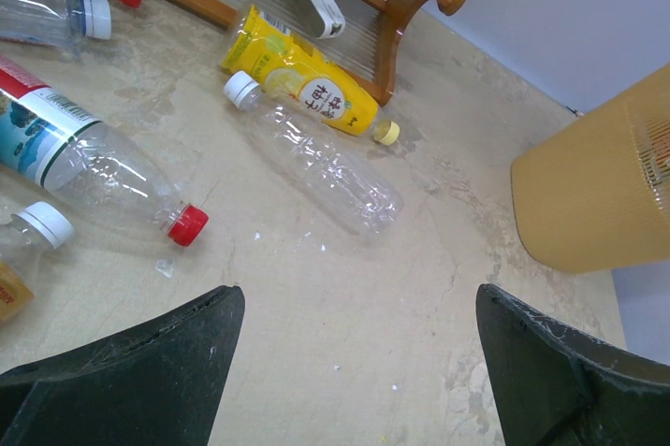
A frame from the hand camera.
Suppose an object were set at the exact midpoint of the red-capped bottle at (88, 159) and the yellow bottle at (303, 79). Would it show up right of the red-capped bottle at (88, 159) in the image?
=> yes
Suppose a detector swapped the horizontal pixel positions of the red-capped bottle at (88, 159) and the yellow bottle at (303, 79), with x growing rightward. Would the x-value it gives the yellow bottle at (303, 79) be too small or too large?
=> too small
